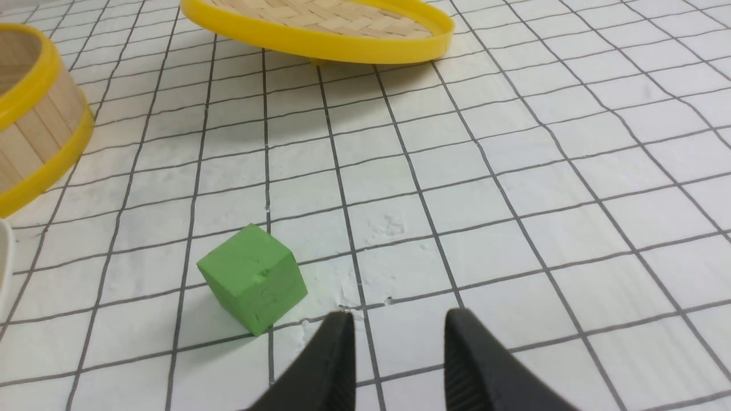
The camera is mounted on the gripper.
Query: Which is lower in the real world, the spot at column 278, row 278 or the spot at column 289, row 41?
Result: the spot at column 278, row 278
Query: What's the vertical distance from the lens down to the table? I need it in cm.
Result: 21.4 cm
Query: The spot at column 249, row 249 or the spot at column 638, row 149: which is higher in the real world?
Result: the spot at column 249, row 249
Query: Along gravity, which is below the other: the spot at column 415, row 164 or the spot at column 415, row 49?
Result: the spot at column 415, row 164
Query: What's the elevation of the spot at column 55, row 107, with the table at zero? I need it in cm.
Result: 4.0 cm
